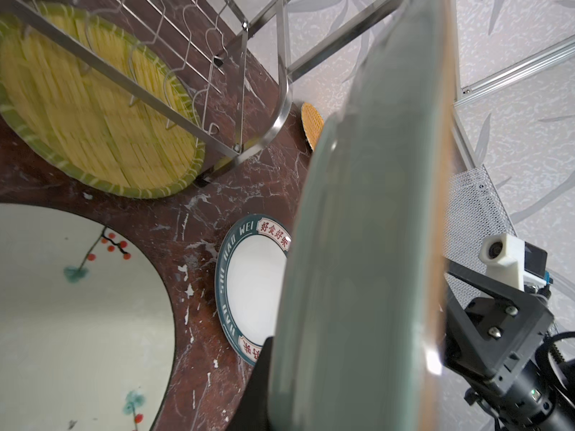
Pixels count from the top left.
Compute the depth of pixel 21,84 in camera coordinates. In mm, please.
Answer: 199 millimetres or so.
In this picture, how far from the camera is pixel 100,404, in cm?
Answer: 18.9 centimetres from the camera.
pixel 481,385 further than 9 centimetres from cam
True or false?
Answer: True
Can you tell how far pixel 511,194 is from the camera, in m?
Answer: 0.569 metres.
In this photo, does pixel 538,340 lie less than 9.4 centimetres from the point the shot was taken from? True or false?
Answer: False
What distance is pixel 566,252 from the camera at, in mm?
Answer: 483 millimetres, roughly.
